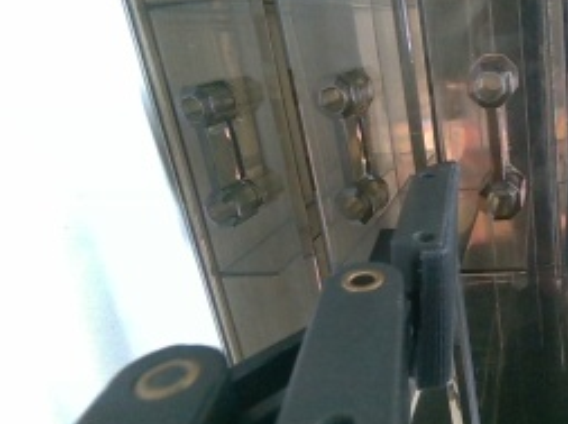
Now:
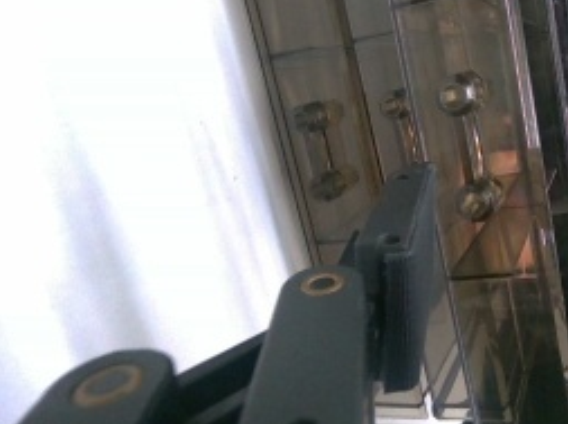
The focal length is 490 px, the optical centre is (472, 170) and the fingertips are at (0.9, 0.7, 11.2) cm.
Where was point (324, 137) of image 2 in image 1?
[231, 133]
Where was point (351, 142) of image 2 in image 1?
[271, 139]
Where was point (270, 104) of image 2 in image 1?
[149, 81]
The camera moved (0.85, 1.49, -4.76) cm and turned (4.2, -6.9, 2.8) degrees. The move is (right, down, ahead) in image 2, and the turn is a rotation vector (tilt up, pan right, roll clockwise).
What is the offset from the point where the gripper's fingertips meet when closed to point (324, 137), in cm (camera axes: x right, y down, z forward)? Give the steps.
Match in image 1: (231, 133)
Lens distortion: small
Corrected for the turn = (231, 133) rotated by (-4.2, 6.9, -2.8) degrees = (300, 180)
Parallax in y = 180 - 137 = 43 px
Pixels from centre = 180 - 170 = 10 px
Depth = (focal length * move down - pixels from centre * move ahead) / parallax = (490 * 1.49 - 10 * (-4.76)) / 43 = (730.1 - (-47.6)) / 43 = 777.7 / 43 = 18.1 cm
Right of the camera = (x - centre x) * depth / focal length = (324 - 472) * 18.1 / 490 = -5.5 cm
Down from the camera = (y - centre y) * depth / focal length = (137 - 170) * 18.1 / 490 = -1.2 cm
From the fingertips = (right, down, depth) - fingertips = (-5.5, -1.2, 18.1) - (0.9, 0.7, 11.2) = (-6.4, -1.9, 6.9) cm
Between the fingers? no
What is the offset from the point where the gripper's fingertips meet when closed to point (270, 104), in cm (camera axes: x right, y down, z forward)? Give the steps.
Match in image 1: (149, 81)
Lens distortion: small
Corrected for the turn = (149, 81) rotated by (-4.2, 6.9, -2.8) degrees = (227, 136)
Parallax in x = 227 - 270 = -43 px
Pixels from centre = 227 - 472 = -245 px
Depth = (focal length * move right - pixels from centre * move ahead) / parallax = (490 * 0.85 - (-245) * (-4.76)) / (-43) = (416.5 - 1166.2) / (-43) = -749.7 / (-43) = 17.4 cm
Right of the camera = (x - centre x) * depth / focal length = (270 - 472) * 17.4 / 490 = -7.2 cm
Down from the camera = (y - centre y) * depth / focal length = (104 - 170) * 17.4 / 490 = -2.3 cm
From the fingertips = (right, down, depth) - fingertips = (-7.2, -2.3, 17.4) - (0.9, 0.7, 11.2) = (-8.1, -3.0, 6.2) cm
Between the fingers? no
